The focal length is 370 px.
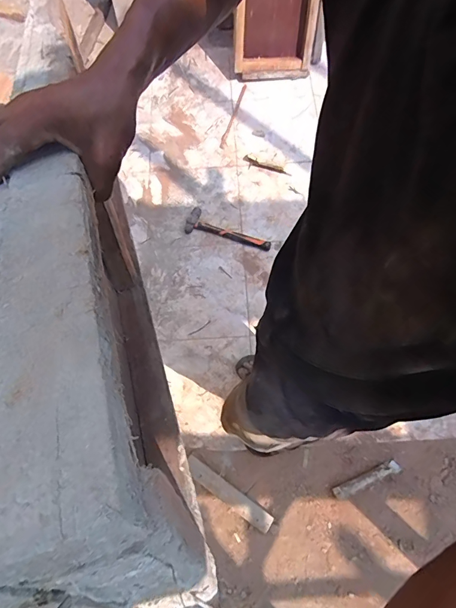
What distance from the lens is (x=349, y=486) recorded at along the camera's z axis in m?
1.20

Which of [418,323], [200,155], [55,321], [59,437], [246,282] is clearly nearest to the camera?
[59,437]

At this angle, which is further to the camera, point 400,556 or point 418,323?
point 400,556

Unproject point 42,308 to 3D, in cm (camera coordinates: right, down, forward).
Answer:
(-9.9, 0.2, 19.8)

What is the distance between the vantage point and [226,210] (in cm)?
161.6

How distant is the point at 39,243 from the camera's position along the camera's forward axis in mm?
234

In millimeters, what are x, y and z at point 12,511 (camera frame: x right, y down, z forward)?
(-77, 74, 133)

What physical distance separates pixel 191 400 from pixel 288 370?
0.89 metres

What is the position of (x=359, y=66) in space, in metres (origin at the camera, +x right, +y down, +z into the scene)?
(0.080, -0.145, 0.226)

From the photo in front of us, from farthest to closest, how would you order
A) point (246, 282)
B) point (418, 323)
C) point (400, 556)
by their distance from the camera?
1. point (246, 282)
2. point (400, 556)
3. point (418, 323)

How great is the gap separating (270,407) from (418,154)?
1.465 ft

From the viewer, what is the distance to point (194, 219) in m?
1.57

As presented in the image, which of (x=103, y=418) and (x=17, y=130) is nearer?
(x=103, y=418)

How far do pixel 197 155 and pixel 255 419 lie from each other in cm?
143.0

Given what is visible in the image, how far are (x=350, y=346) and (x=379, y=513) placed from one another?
3.667 feet

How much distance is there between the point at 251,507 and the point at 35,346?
119.0cm

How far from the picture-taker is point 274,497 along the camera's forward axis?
3.996 ft

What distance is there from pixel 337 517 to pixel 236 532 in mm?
328

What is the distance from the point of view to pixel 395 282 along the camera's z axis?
25.1 cm

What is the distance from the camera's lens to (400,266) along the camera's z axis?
0.784ft

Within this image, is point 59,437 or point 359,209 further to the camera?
point 359,209

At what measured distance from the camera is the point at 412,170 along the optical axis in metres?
0.20

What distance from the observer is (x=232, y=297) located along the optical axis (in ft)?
4.84
